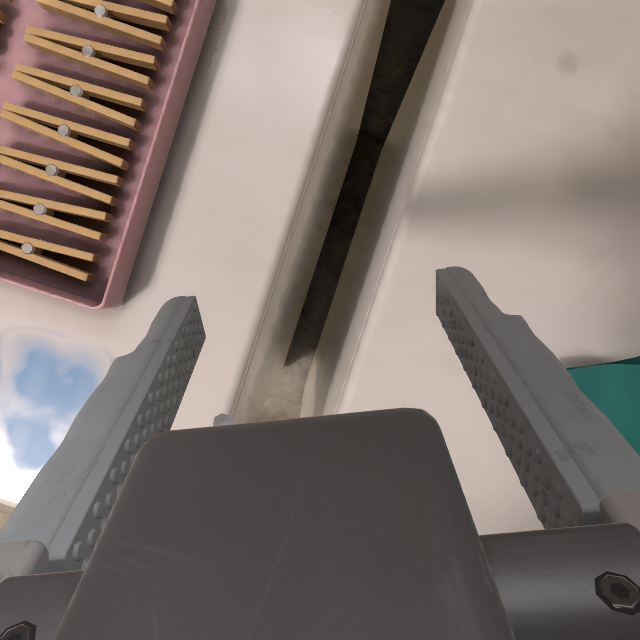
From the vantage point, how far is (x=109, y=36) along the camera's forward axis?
280mm

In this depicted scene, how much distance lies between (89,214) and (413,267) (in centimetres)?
18.6

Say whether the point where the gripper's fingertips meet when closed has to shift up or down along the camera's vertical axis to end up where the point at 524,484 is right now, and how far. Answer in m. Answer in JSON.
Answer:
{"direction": "down", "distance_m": 0.038}

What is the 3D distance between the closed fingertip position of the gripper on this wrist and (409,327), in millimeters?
132

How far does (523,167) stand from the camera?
0.938 feet

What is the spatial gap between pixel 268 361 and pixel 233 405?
0.649 ft

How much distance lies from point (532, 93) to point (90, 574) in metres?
0.323

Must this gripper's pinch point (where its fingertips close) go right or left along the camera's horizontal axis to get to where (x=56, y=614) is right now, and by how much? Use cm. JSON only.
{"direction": "left", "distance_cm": 3.0}

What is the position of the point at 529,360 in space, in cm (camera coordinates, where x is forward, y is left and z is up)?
(10.9, -4.7, -0.9)

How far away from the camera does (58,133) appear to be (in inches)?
10.64

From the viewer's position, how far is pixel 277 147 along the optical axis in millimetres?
284

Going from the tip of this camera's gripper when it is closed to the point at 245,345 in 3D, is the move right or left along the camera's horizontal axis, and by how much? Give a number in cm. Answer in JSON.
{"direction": "left", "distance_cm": 4.3}

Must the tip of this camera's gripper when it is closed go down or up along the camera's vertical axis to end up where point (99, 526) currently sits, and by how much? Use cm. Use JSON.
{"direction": "down", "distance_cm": 4.3}

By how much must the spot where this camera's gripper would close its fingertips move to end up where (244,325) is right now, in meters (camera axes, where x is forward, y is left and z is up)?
(0.119, 0.044, -0.009)

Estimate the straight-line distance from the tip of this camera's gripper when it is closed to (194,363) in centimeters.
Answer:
4.6

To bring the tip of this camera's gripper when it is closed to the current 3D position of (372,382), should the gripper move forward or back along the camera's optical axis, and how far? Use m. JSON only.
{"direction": "forward", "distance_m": 0.121}

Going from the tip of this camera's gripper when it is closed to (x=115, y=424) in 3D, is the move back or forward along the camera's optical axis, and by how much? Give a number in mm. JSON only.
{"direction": "back", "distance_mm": 62}

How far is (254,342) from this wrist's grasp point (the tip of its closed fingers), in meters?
0.132

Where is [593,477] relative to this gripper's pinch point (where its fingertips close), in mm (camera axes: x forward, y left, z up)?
(-90, -45, -31)

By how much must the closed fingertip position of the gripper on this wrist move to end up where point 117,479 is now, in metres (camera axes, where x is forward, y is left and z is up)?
(-0.072, 0.039, -0.037)
